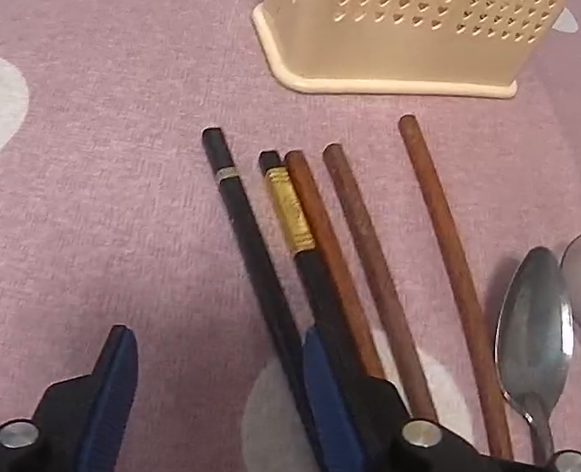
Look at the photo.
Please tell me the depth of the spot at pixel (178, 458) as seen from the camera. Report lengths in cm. 12.5 centimetres.
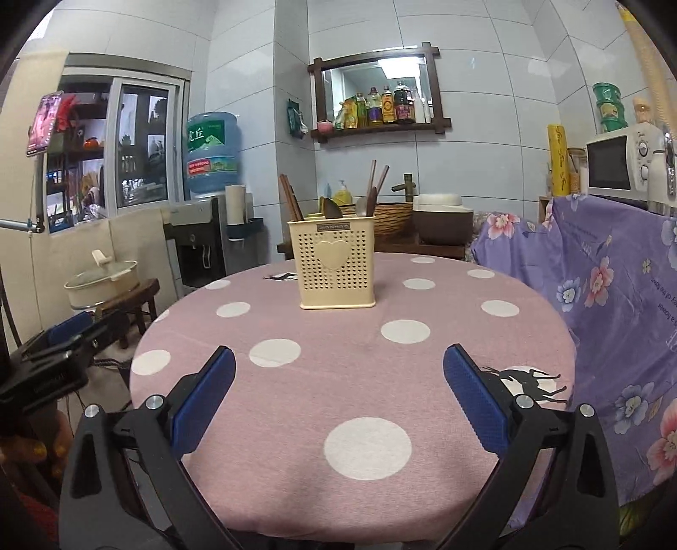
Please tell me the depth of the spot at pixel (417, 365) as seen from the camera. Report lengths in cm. 27.9 centimetres.
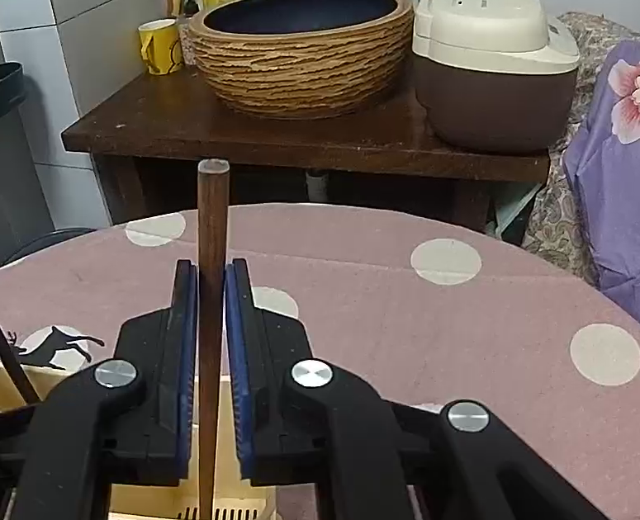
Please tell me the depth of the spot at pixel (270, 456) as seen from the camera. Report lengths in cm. 7.2 centimetres.
